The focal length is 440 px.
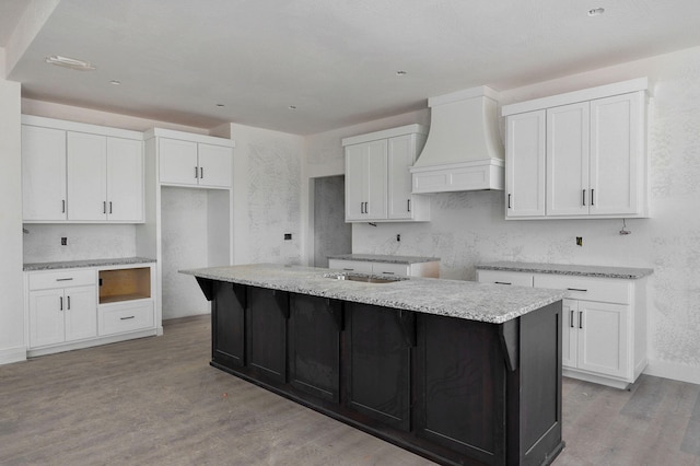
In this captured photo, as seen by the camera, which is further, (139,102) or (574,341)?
(139,102)

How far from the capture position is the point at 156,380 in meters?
3.59

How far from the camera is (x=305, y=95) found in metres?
4.70

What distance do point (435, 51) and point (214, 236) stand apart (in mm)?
3987

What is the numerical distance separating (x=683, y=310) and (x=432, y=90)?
2.93 meters

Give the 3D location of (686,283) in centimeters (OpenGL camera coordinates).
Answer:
(270, -41, -354)

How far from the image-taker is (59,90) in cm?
450

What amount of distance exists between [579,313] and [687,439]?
1.09 metres

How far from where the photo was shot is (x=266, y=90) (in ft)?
14.8

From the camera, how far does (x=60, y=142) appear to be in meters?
4.59

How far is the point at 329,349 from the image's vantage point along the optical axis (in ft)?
9.38

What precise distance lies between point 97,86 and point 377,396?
4007mm

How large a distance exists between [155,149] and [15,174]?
1.37 meters

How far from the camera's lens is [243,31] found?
3131mm

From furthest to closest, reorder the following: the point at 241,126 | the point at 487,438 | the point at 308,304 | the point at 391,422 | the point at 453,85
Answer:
the point at 241,126 → the point at 453,85 → the point at 308,304 → the point at 391,422 → the point at 487,438

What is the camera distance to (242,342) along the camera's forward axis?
3598 mm

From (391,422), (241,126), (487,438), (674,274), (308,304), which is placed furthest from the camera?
(241,126)

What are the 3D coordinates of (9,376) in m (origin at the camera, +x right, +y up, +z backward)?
(-2.86, -1.21, -3.71)

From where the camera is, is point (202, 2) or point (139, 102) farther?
point (139, 102)

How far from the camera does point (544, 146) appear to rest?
3.94 meters

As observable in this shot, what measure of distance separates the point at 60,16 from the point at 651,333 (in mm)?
5052

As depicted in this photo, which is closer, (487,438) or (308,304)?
(487,438)

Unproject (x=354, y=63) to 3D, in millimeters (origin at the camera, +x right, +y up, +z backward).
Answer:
(42, 1443, -3771)
